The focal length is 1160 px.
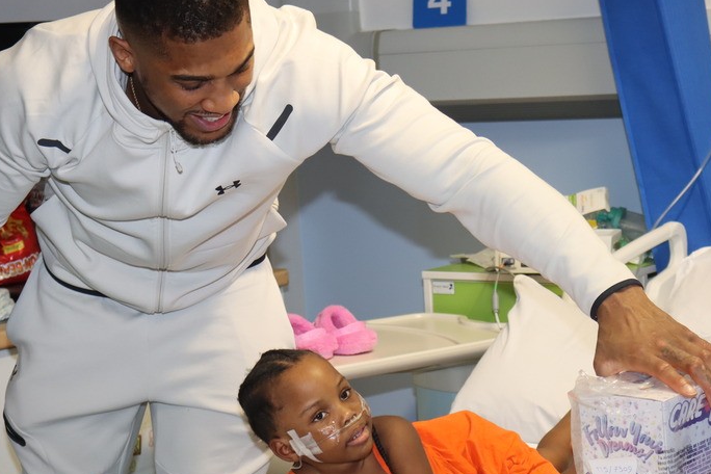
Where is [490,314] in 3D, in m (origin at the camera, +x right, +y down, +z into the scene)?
(0.38, 0.22, 3.30)

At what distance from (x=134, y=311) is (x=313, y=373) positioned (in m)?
0.35

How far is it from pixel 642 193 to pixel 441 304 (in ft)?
2.25

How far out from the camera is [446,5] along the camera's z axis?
3553mm

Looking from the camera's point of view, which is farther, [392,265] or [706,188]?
[392,265]

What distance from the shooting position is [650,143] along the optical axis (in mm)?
3012

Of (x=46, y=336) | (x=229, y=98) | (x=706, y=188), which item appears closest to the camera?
(x=229, y=98)

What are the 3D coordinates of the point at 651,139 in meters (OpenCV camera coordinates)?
(0.76, -0.25, 3.01)

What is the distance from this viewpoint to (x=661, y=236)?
9.48 feet

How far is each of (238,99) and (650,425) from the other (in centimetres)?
76

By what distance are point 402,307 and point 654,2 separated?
1462mm

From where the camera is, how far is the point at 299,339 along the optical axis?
2.92 meters

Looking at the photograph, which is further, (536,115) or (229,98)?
(536,115)

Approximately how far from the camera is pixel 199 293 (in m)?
2.12

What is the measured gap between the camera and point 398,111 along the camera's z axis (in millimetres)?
1893

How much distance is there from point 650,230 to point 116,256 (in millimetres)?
1587

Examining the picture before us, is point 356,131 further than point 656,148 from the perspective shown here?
No

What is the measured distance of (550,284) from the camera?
3219mm

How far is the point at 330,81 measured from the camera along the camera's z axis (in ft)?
6.15

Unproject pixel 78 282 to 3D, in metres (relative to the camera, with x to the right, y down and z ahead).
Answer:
(-0.50, 0.08, 2.12)

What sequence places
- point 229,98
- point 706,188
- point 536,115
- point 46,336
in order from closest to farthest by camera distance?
1. point 229,98
2. point 46,336
3. point 706,188
4. point 536,115

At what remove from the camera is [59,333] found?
2121 millimetres

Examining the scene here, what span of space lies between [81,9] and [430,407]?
65.0 inches
